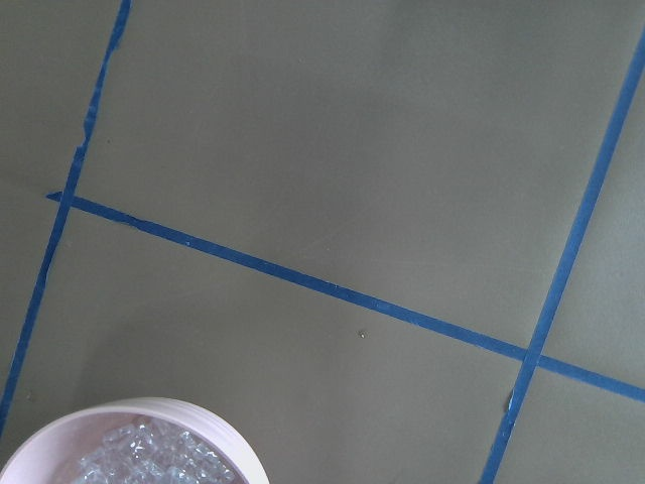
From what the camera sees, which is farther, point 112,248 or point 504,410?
point 112,248

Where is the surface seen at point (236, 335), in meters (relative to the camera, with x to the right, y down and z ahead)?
(-0.072, 0.078, 0.385)

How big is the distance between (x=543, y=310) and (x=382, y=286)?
0.125m

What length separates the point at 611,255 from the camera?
14.01 inches

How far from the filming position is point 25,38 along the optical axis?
39.7cm

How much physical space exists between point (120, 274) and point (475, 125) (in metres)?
0.314

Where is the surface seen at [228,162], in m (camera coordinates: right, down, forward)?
(-0.078, -0.064, 0.382)

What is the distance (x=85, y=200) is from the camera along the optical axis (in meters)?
0.395

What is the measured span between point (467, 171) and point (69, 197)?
1.085ft

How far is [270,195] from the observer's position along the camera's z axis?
380mm

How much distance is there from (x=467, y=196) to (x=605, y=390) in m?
0.184

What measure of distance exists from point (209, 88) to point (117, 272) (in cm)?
17.2

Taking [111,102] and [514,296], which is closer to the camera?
[514,296]

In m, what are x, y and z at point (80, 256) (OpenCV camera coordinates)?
(-0.207, 0.014, 0.396)

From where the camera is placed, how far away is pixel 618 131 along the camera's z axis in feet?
1.160

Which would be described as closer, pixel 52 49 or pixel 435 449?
pixel 435 449

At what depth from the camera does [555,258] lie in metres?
0.360

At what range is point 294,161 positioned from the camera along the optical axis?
1.238ft

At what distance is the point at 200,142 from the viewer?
384 mm

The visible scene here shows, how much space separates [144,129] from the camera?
38.8 cm

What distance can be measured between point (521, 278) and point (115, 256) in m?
0.331
